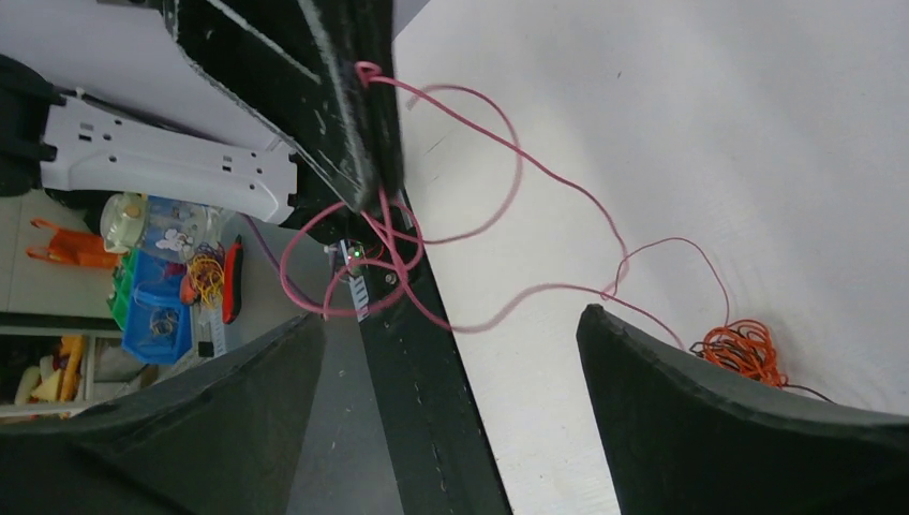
the ball at [745, 349] L-R distance from jaws (centimeters):
right 20
depth of the ball at [745, 349] (centimeters):
31
